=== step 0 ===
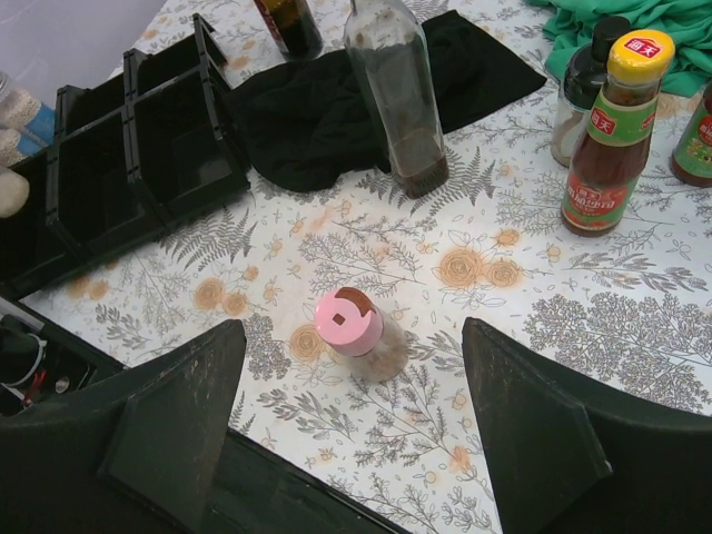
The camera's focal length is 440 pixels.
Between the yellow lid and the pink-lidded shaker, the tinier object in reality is the yellow lid.
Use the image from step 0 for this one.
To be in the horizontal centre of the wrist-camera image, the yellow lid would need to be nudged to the left.
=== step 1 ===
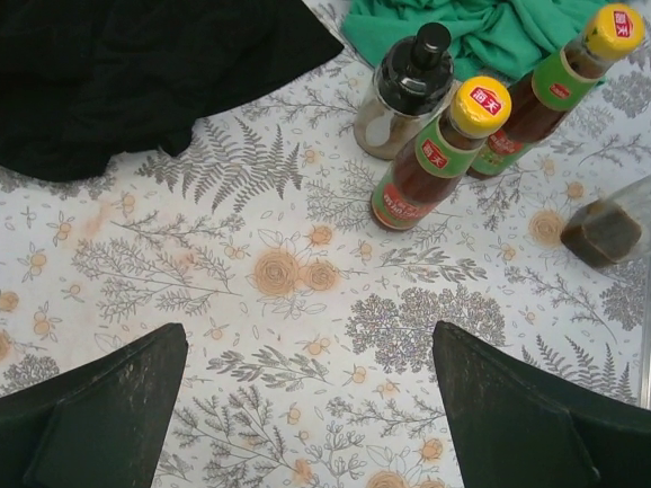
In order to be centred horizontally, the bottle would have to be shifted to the left.
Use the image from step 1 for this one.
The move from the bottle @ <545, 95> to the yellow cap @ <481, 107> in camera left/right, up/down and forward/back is 7.5 centimeters to the left, 3.7 centimeters down and 7.3 centimeters back.
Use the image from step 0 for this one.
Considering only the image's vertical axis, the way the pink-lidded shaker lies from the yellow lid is down.
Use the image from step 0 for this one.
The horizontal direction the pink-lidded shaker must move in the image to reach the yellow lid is right.
